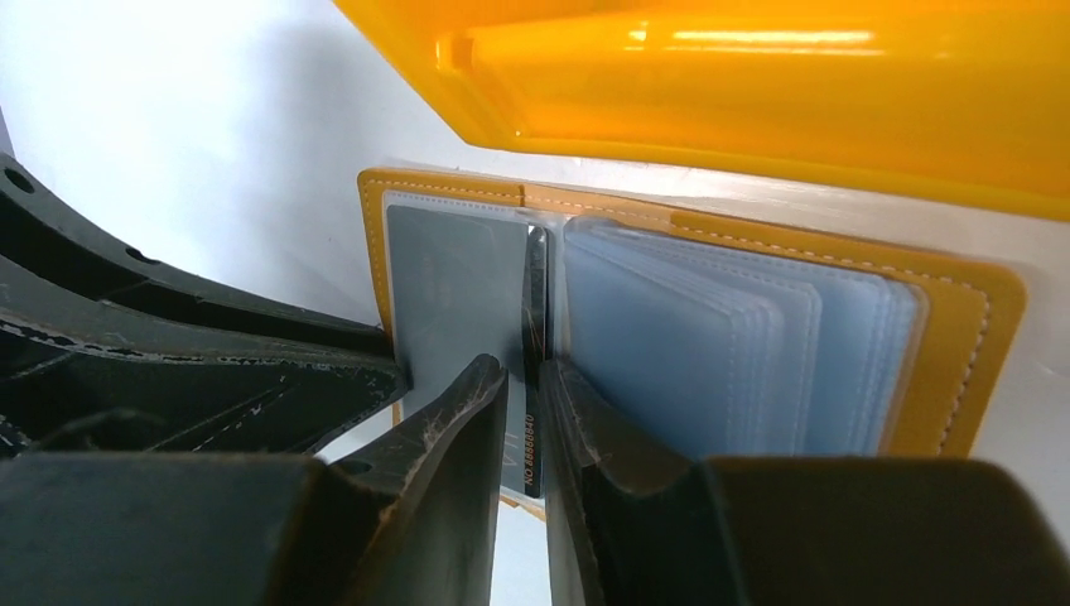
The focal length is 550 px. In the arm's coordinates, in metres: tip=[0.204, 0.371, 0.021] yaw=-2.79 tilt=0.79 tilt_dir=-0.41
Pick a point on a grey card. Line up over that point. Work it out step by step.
Grey card: at (452, 291)
Where the gripper would land: (525, 365)
Offset right in the image ≈ -0.026 m
Offset up in the image ≈ 0.016 m
Image right, in the arm's axes = (cos(yaw), sin(yaw)) = (cos(-2.79), sin(-2.79)) = (-0.939, -0.344)
Image up, in the arm's axes = (-sin(yaw), cos(yaw)) = (0.344, -0.939)
Move = offset right × image right + offset up × image up = -0.026 × (-0.939, -0.344) + 0.016 × (0.344, -0.939) = (0.030, -0.006) m
Goal = tip + move = (0.204, 0.371) + (0.030, -0.006) = (0.234, 0.365) m
Length of the move = √(0.030² + (-0.006)²) = 0.031 m
Already lined up (within 0.02 m)? 0.031 ≥ 0.02, so no
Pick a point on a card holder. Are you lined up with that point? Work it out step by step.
Card holder: at (972, 341)
Where the gripper would land: (525, 365)
Offset right in the image ≈ 0.092 m
Offset up in the image ≈ 0.031 m
Image right, in the arm's axes = (cos(yaw), sin(yaw)) = (cos(-2.79), sin(-2.79)) = (-0.939, -0.344)
Image up, in the arm's axes = (-sin(yaw), cos(yaw)) = (0.344, -0.939)
Move = offset right × image right + offset up × image up = 0.092 × (-0.939, -0.344) + 0.031 × (0.344, -0.939) = (-0.076, -0.061) m
Goal = tip + move = (0.204, 0.371) + (-0.076, -0.061) = (0.128, 0.310) m
Length of the move = √((-0.076)² + (-0.061)²) = 0.097 m
Lined up (within 0.02 m)? 0.097 ≥ 0.02, so no
